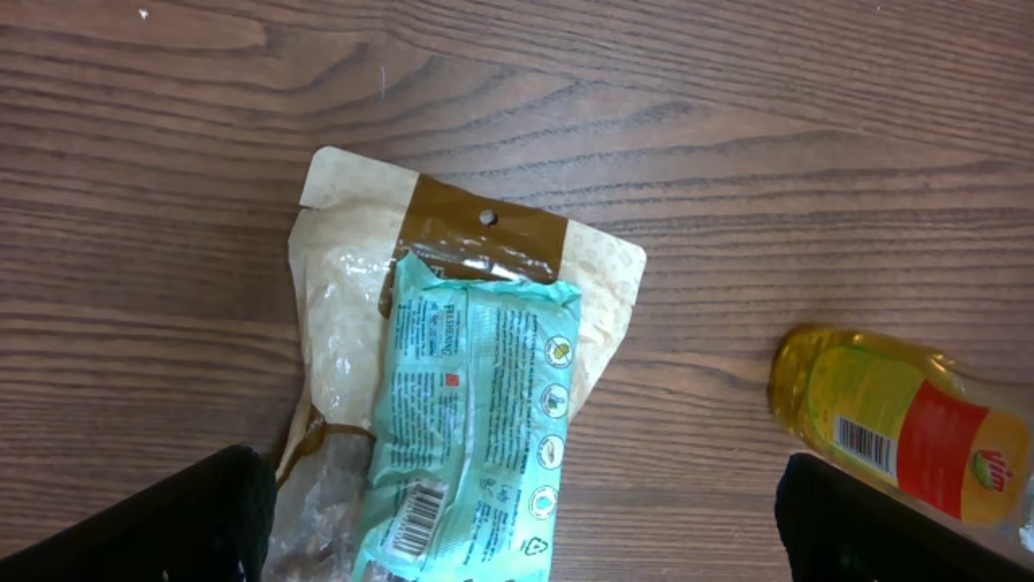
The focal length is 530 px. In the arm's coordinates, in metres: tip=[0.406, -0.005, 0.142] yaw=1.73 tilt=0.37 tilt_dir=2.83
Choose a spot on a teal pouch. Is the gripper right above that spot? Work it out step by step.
Teal pouch: pixel (458, 522)
Spot straight below the gripper: (466, 347)
Gap right in the image ~ -0.003 m
Gap up in the image ~ -0.065 m
Image right, in the arm's axes = (cos(yaw), sin(yaw)) = (cos(1.73), sin(1.73)) = (-0.159, 0.987)
Image up, in the arm's axes = (-sin(yaw), cos(yaw)) = (-0.987, -0.159)
Move = gap right * image right + gap up * image up = -0.003 * (-0.159, 0.987) + (-0.065) * (-0.987, -0.159) = (0.065, 0.007) m
Target = tip + move = (0.406, -0.005) + (0.065, 0.007) = (0.471, 0.002) m
Distance to move = sqrt(0.065**2 + 0.007**2) = 0.065 m
Lined up (within 0.02 m)? 0.065 >= 0.02, so no
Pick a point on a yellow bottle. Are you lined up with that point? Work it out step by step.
Yellow bottle: pixel (878, 401)
Spot straight below the gripper: (466, 347)
Gap right in the image ~ 0.168 m
Gap up in the image ~ -0.024 m
Image right, in the arm's axes = (cos(yaw), sin(yaw)) = (cos(1.73), sin(1.73)) = (-0.159, 0.987)
Image up, in the arm's axes = (-sin(yaw), cos(yaw)) = (-0.987, -0.159)
Move = gap right * image right + gap up * image up = 0.168 * (-0.159, 0.987) + (-0.024) * (-0.987, -0.159) = (-0.003, 0.170) m
Target = tip + move = (0.406, -0.005) + (-0.003, 0.170) = (0.403, 0.165) m
Distance to move = sqrt((-0.003)**2 + 0.170**2) = 0.170 m
Lined up (within 0.02 m)? 0.170 >= 0.02, so no
